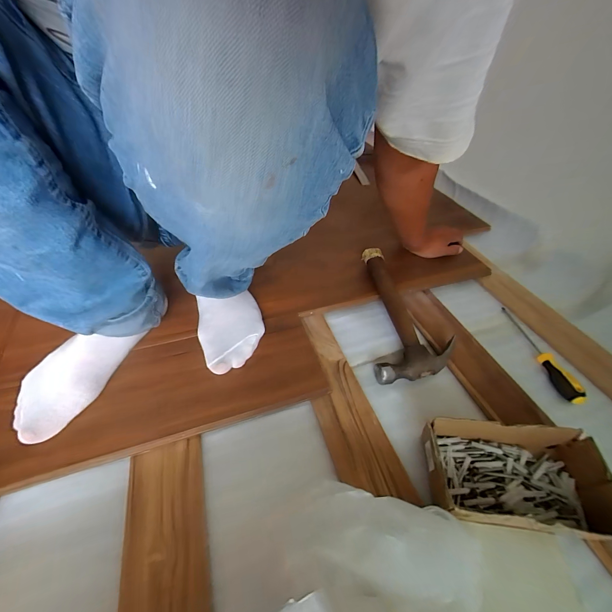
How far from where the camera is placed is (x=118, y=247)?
323 mm

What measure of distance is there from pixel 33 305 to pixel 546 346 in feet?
2.380

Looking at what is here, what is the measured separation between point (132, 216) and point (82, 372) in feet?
0.693

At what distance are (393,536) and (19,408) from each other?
0.447 metres

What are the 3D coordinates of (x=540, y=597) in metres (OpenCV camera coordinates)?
(0.223, 0.277, 0.265)

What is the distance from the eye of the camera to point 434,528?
0.250 metres

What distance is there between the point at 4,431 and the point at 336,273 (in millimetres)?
556

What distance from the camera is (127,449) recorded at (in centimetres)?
33.9

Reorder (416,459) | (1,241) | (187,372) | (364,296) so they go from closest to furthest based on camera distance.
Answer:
(1,241)
(416,459)
(187,372)
(364,296)

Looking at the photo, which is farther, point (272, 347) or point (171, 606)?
point (272, 347)

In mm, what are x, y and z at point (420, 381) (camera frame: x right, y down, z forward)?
(183, 120, 446)

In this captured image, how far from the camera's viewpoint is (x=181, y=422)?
1.170ft

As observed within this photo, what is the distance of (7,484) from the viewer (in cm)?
30.6

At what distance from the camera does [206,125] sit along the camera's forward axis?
0.112 metres

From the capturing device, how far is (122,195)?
33.6cm

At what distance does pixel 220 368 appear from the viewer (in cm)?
40.1

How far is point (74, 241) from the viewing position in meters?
0.267

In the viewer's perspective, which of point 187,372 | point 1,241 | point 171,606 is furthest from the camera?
point 187,372

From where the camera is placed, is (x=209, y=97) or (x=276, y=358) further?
(x=276, y=358)

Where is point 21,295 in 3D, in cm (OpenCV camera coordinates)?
(-31.6, -1.2, 31.0)

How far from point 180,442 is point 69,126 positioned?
358 mm

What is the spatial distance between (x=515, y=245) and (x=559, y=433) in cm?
53.2

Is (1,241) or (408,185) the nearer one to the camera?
(1,241)
